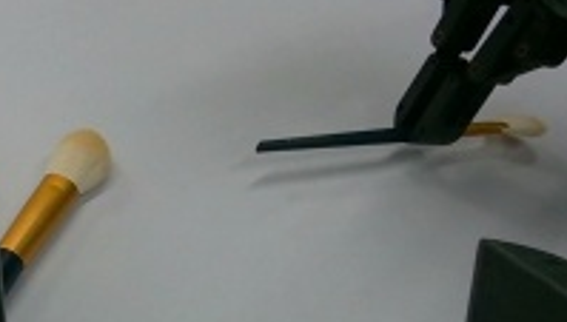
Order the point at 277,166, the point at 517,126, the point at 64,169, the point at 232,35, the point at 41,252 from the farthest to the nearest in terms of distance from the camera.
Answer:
1. the point at 232,35
2. the point at 517,126
3. the point at 277,166
4. the point at 64,169
5. the point at 41,252

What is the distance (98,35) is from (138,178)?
13.7 cm

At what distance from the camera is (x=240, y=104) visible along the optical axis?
0.337 m

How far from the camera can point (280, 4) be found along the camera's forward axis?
1.478 feet

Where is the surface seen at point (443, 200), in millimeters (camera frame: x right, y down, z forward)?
(74, 20, 306)

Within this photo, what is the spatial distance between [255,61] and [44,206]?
0.186 metres

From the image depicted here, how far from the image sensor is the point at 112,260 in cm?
22.6

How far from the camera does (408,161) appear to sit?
0.327 metres

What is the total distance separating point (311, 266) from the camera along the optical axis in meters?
0.250

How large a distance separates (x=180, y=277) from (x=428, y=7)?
343 millimetres

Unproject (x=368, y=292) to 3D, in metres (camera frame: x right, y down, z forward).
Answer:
(0.033, 0.052, 0.246)

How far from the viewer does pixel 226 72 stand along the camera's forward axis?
14.25 inches

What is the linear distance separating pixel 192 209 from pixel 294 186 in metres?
0.053

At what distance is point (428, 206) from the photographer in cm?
30.0

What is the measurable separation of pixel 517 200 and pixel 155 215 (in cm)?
17.7

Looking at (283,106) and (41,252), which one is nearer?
(41,252)

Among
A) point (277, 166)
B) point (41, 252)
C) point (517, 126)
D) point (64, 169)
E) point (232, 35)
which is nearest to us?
point (41, 252)

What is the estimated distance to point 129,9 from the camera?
1.323ft

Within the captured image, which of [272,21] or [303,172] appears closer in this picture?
[303,172]

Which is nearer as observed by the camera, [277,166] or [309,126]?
[277,166]

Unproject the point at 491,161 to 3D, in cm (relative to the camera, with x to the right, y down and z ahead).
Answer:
(10.6, 0.1, 34.2)

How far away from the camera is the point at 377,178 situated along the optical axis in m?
0.309
